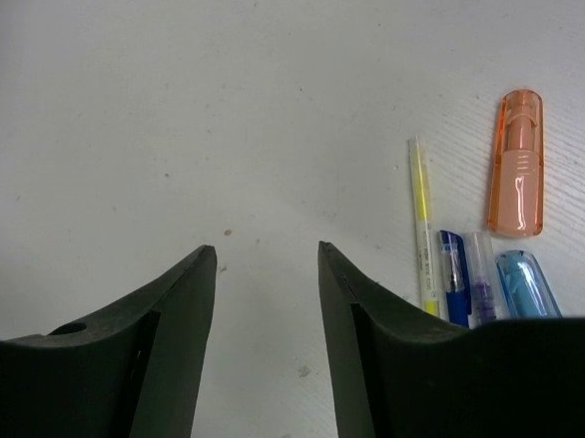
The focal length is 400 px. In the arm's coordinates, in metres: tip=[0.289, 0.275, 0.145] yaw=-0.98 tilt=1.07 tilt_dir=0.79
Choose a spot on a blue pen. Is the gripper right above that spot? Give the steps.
Blue pen: at (452, 247)
Spot straight below the gripper: (333, 258)
Gap right in the image ≈ 0.072 m
Gap up in the image ≈ 0.006 m
Image right, in the arm's axes = (cos(yaw), sin(yaw)) = (cos(-0.98), sin(-0.98)) = (0.557, -0.830)
Image up, in the arm's axes = (-sin(yaw), cos(yaw)) = (0.830, 0.557)
Move = gap right * image right + gap up * image up = 0.072 * (0.557, -0.830) + 0.006 * (0.830, 0.557) = (0.045, -0.056) m
New position = tip + move = (0.289, 0.275) + (0.045, -0.056) = (0.334, 0.219) m
Distance to move = sqrt(0.045^2 + (-0.056)^2) = 0.072 m
Lined up (within 0.02 m)? 0.072 >= 0.02, so no
